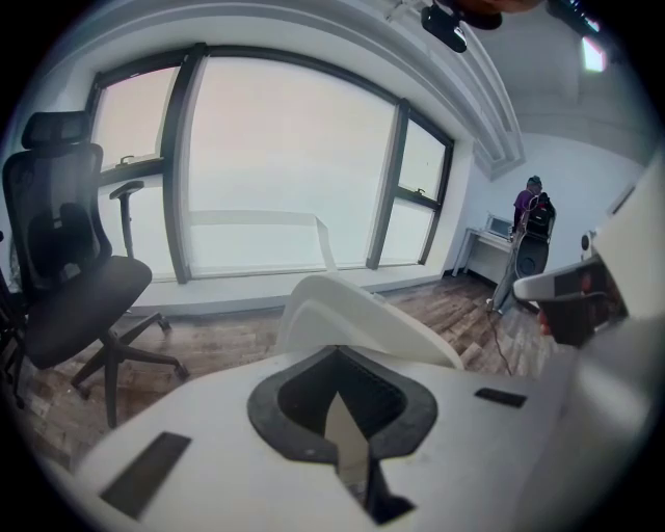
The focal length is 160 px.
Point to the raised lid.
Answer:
(357, 318)

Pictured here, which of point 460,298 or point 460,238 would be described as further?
point 460,238

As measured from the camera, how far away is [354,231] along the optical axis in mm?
1439

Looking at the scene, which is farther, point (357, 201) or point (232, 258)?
point (357, 201)

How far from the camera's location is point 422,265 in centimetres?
200.7

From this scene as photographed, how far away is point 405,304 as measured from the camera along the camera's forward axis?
1231 millimetres

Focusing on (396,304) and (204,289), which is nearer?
(204,289)

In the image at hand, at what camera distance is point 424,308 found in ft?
4.008

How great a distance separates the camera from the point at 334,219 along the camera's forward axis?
1.302 metres

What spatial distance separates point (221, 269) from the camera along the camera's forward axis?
41.71 inches

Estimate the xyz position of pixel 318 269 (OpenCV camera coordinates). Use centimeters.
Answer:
(-14.8, 3.1, 138.9)

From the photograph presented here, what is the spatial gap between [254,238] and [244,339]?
0.716 m

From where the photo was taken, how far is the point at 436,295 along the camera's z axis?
4.766 ft

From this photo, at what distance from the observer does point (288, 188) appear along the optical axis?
1.045m

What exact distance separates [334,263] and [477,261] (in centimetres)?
247.4

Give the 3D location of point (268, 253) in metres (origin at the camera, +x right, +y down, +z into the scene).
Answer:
(-0.526, -0.104, 1.181)

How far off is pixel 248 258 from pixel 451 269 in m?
2.555

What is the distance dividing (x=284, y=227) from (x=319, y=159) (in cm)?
58.3
